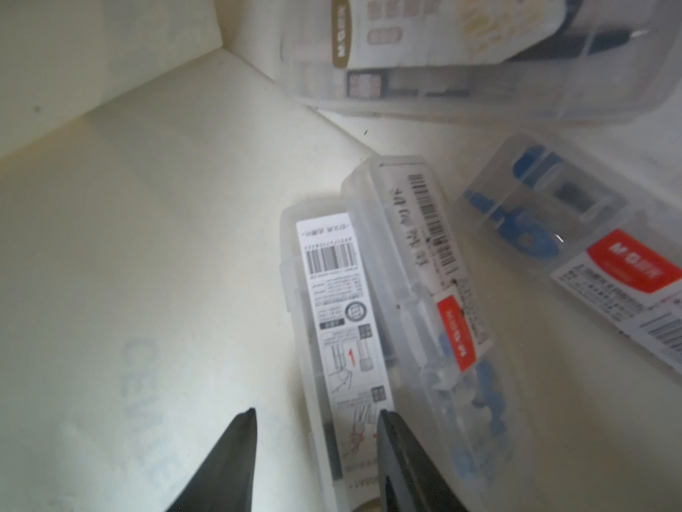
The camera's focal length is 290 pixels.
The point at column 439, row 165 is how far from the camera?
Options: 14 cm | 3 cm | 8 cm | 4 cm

14 cm

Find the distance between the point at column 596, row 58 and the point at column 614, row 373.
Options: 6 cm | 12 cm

12 cm

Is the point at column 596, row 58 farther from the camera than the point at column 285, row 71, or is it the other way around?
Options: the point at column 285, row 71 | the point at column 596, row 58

the point at column 285, row 71

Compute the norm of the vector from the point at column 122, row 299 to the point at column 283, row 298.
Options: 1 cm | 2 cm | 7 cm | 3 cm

7 cm

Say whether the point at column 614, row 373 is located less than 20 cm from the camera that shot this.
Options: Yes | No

Yes

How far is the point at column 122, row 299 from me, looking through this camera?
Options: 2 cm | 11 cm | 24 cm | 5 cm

11 cm

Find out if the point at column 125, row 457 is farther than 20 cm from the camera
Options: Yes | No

No

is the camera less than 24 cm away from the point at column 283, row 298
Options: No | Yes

Yes

